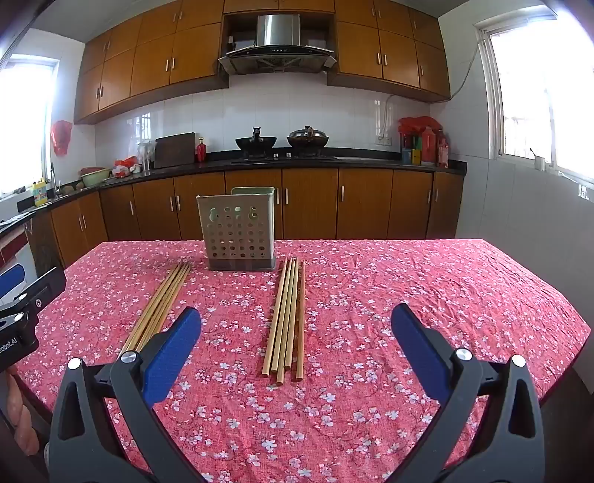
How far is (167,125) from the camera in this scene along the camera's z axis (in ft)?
5.596

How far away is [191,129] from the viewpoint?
1751 millimetres

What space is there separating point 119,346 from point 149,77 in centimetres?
201.2

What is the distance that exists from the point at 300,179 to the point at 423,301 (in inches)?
49.84

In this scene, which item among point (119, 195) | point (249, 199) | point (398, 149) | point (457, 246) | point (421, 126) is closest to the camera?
point (249, 199)

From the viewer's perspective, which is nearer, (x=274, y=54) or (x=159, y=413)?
(x=159, y=413)

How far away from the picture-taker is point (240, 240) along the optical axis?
39.5 cm

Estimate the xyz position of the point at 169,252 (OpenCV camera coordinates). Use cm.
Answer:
(-29.8, 2.6, 48.0)

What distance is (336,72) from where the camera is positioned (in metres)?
1.397

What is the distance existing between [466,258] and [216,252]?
0.569m

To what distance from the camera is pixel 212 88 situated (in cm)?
158.8

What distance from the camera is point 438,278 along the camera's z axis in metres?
0.377

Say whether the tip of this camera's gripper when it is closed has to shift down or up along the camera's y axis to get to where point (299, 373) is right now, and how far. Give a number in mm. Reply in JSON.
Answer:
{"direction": "down", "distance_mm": 98}

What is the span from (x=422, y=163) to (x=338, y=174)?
905 millimetres

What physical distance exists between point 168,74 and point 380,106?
189.6 cm

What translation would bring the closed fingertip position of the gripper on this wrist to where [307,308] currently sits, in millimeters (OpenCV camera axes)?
(15, 58, 187)

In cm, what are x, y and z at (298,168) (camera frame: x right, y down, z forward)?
(1.4, -47.5, 143.6)

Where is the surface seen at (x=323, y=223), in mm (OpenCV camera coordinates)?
(189, -129, 1597)

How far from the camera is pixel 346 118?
183.9 cm

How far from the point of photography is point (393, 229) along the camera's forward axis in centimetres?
165.7

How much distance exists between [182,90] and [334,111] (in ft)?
4.450

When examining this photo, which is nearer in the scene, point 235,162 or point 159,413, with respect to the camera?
point 159,413

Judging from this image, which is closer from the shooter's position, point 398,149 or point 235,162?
point 235,162

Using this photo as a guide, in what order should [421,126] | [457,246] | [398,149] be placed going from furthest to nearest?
[398,149], [421,126], [457,246]

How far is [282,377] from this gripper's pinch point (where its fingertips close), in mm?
124

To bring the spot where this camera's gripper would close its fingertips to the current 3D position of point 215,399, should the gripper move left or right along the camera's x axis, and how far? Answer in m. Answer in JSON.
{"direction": "left", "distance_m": 0.080}

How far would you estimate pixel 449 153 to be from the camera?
1.678 meters
